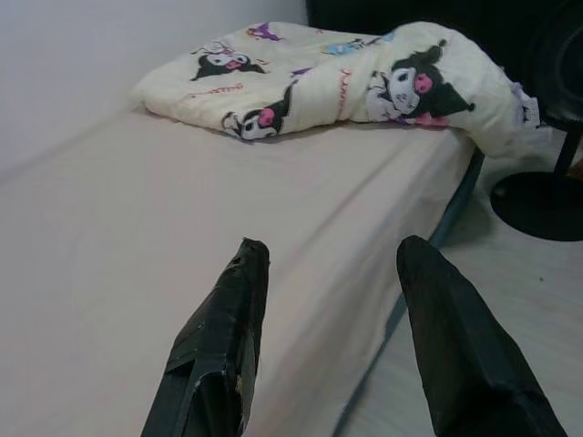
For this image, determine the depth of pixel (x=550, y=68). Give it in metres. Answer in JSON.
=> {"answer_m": 0.894}
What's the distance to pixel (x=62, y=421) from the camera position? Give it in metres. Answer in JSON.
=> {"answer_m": 0.420}
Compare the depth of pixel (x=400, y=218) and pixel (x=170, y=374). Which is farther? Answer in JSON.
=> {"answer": "pixel (x=400, y=218)"}
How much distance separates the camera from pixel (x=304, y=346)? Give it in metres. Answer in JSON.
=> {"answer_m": 0.478}
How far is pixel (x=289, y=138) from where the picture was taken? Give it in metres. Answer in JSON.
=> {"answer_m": 0.823}
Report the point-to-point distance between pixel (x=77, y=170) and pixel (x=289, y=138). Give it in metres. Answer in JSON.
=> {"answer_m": 0.484}
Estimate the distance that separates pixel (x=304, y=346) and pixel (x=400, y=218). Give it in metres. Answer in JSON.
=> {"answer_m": 0.289}
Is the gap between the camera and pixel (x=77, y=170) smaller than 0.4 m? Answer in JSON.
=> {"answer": false}
